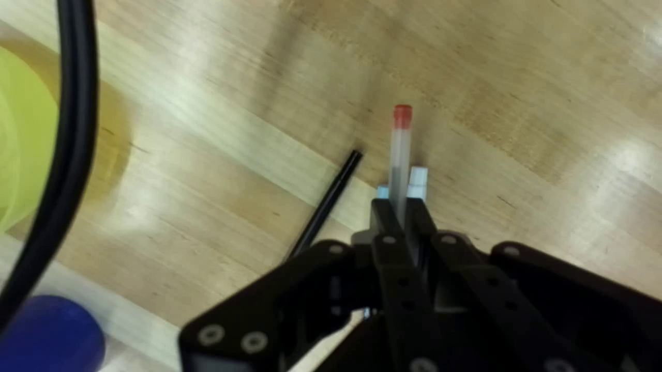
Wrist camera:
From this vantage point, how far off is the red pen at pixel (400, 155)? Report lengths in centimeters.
Roughly 16cm from the viewpoint.
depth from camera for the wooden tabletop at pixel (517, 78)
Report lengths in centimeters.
20cm, roughly.
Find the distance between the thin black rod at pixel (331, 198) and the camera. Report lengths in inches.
Estimated at 8in.
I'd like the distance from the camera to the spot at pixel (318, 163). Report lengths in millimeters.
It's roughly 206mm from the lens.
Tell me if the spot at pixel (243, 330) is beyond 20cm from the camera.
No.
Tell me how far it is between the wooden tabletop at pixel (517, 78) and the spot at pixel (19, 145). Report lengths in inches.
9in
